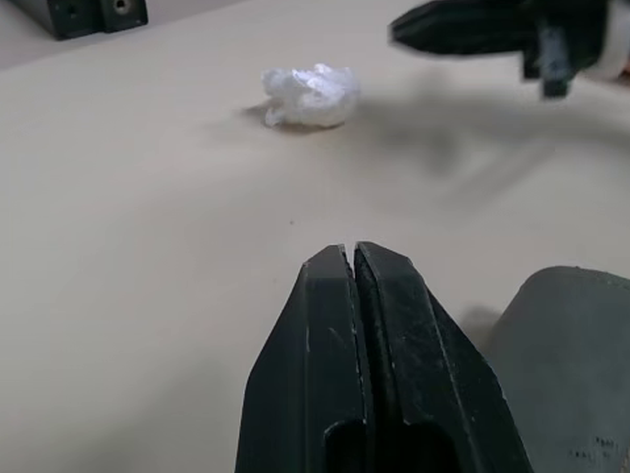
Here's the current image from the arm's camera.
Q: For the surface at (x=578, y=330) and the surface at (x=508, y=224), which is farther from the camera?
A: surface at (x=508, y=224)
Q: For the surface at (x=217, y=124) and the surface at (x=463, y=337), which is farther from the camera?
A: surface at (x=217, y=124)
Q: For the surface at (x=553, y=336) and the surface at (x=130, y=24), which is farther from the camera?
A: surface at (x=130, y=24)
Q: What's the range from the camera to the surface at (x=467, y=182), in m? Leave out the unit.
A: 0.268
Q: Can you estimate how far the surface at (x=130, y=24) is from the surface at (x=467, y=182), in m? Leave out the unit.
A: 0.349
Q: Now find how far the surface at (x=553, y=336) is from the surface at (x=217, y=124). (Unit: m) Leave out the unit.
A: 0.226
